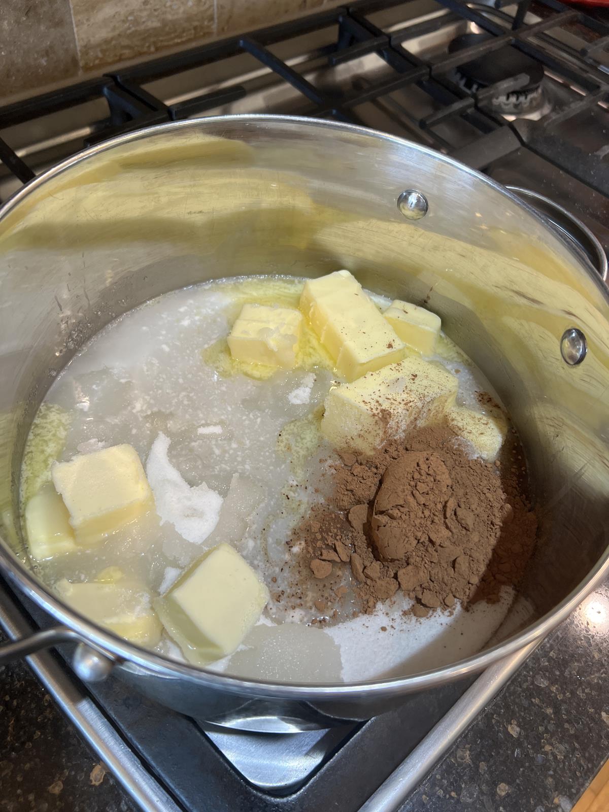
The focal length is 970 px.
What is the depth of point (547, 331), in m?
0.53
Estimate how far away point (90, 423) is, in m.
0.53
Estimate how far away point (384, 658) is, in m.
0.47
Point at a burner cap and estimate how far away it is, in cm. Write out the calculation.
Position in the image: (495, 65)
Edges: (448, 52), (542, 77)
Size in pixels = √((542 − 448)² + (77 − 52)²) = 97 px
True size ≈ 6.6 cm
Distance = focal length × true size / size in pixels = 970 × 6.6 / 97 = 66.0 cm
